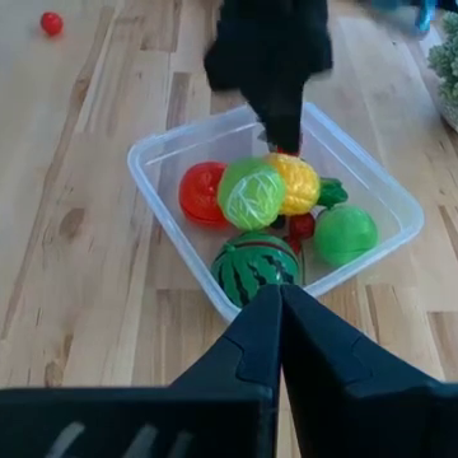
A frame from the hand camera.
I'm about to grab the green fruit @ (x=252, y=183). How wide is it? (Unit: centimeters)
~5 centimeters
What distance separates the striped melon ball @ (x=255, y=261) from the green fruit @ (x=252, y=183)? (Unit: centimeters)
~6 centimeters
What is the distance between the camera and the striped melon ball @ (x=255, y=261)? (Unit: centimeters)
~28 centimeters
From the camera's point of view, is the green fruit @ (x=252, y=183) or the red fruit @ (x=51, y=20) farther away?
The red fruit
